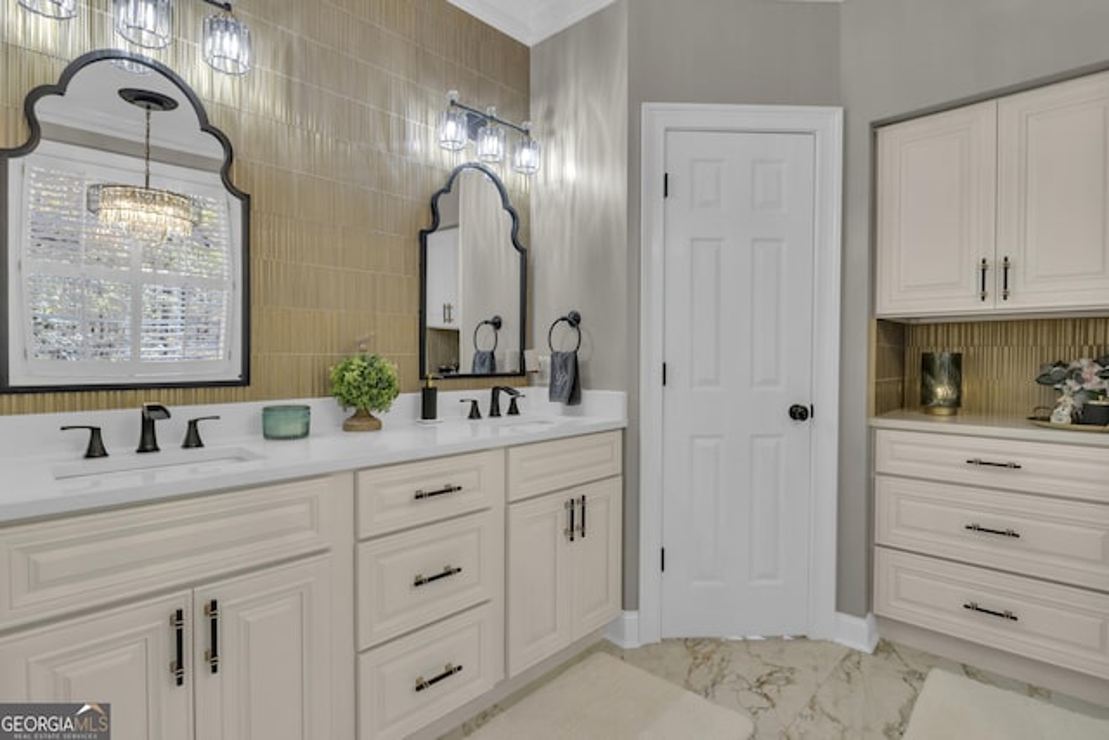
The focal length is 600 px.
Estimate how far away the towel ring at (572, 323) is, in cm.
270.8
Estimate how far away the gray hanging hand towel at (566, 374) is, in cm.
264.8
